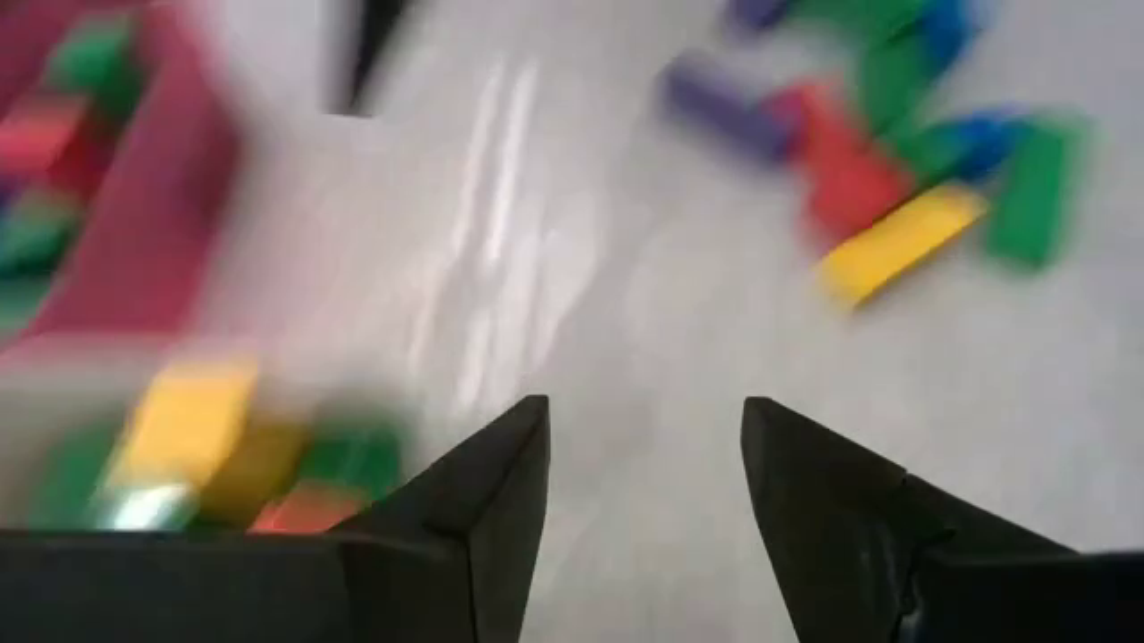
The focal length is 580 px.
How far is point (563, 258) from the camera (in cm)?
28.0
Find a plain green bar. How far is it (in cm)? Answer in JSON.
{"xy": [1026, 225], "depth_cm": 26.5}
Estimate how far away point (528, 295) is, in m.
0.271
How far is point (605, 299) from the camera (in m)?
0.270
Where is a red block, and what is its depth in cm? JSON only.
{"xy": [54, 141], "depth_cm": 24.0}
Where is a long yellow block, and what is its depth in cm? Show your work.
Pixel: (864, 265)
Endpoints: (887, 216), (919, 261)
Span in the image = sqrt((919 - 887)^2 + (261 - 216)^2) = 55 px
Physical span ≈ 2.5 cm
Distance from the camera = focal length * physical span / span in the image = 580 * 2.5 / 55 = 26.4 cm
